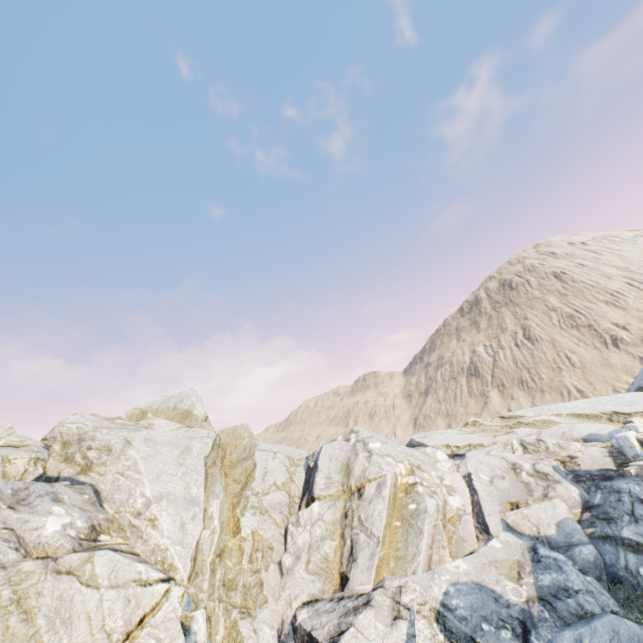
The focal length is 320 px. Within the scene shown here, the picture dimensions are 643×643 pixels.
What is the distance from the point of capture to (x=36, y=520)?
9875 millimetres

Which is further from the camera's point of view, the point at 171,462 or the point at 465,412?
the point at 465,412

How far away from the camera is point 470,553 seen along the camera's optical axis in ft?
36.2

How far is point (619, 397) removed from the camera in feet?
88.0

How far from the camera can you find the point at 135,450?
13344mm

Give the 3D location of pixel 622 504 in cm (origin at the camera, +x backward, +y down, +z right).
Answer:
(-1241, 708, 1161)

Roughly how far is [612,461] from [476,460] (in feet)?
21.8

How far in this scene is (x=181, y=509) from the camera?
39.1 feet

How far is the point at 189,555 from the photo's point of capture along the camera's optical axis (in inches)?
420

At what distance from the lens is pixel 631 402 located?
25453 millimetres

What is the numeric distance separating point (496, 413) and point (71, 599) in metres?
65.0

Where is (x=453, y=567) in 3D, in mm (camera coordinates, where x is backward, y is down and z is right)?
(-10125, 7736, 4161)

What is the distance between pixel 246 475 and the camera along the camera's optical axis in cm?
1606

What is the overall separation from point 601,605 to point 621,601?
1.18 meters

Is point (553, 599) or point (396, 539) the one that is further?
point (396, 539)

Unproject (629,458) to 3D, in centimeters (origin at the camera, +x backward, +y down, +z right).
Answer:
(-1555, 664, 1490)

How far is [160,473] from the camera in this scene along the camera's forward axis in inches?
508

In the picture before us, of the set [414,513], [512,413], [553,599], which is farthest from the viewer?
[512,413]

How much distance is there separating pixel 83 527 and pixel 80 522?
202 mm

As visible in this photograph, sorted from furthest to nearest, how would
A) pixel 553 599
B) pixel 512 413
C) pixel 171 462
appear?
pixel 512 413
pixel 171 462
pixel 553 599

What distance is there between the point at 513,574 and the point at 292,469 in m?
10.6

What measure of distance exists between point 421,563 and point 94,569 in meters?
9.92

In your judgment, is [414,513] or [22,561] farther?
[414,513]
